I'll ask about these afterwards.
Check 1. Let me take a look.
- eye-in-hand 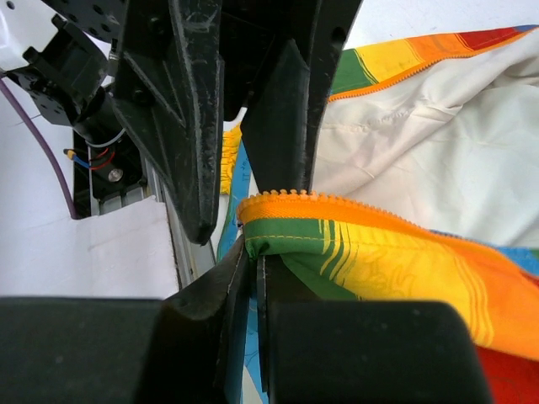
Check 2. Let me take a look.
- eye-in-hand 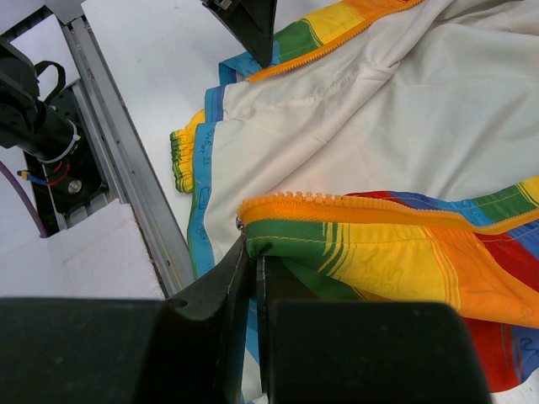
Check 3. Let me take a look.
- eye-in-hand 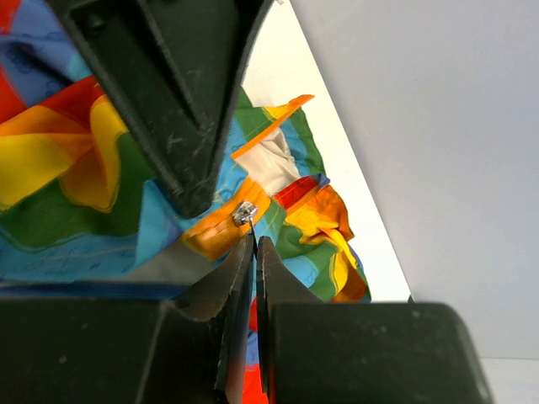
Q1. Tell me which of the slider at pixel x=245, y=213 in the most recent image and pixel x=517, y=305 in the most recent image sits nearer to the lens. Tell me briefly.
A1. The slider at pixel x=245, y=213 in the most recent image is closest.

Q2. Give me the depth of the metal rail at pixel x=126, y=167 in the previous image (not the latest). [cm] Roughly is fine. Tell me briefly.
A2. 42 cm from the camera.

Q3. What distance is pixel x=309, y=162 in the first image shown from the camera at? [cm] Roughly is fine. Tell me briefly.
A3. Its depth is about 13 cm.

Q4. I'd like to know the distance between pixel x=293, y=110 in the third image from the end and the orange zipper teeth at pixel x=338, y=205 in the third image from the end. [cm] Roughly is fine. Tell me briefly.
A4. About 4 cm apart.

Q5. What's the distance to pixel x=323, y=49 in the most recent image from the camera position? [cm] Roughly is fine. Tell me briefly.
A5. 71 cm from the camera.

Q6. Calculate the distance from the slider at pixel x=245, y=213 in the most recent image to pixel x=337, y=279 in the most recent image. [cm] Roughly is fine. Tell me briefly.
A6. My estimate is 32 cm.

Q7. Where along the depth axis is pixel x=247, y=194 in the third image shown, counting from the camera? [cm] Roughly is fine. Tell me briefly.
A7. Around 15 cm.

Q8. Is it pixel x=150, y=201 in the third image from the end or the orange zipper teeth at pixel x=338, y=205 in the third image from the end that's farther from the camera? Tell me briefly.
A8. Pixel x=150, y=201 in the third image from the end is deeper.

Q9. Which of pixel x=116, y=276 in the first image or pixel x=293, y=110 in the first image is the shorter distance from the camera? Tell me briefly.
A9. pixel x=293, y=110 in the first image

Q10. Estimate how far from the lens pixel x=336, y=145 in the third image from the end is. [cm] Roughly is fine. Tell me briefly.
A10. Somewhere near 34 cm.

